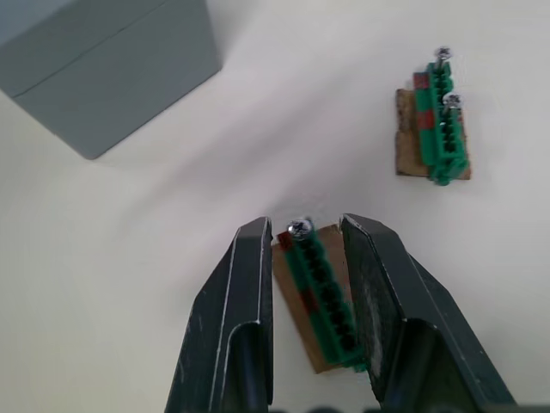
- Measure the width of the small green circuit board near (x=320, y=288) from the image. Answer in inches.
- 0.5 inches
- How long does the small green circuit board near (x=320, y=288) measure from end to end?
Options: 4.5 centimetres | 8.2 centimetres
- 4.5 centimetres
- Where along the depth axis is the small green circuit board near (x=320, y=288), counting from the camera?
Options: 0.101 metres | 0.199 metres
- 0.101 metres
